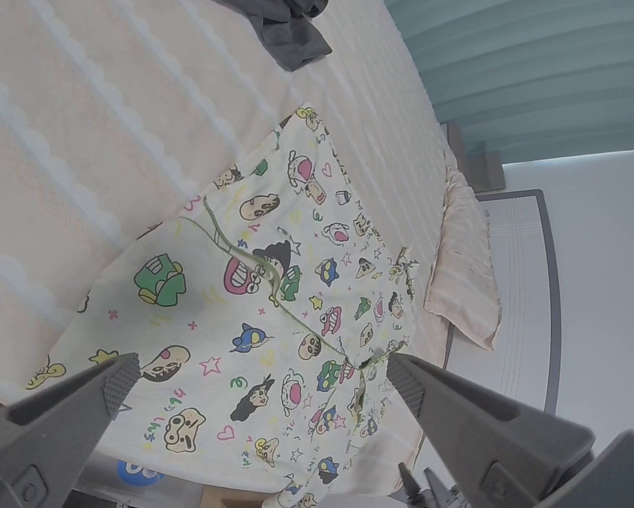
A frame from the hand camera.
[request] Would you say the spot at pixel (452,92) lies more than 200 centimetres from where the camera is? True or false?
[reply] false
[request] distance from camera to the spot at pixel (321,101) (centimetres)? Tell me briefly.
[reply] The depth of the spot at pixel (321,101) is 38.4 centimetres.
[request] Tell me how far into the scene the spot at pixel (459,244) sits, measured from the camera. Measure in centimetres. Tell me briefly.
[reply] The depth of the spot at pixel (459,244) is 88.8 centimetres.
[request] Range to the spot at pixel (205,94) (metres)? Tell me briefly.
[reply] The spot at pixel (205,94) has a depth from the camera of 0.228 metres.
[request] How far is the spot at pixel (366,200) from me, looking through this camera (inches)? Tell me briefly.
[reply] From the lens, the spot at pixel (366,200) is about 19.2 inches away.
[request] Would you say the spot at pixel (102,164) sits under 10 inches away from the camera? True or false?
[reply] true
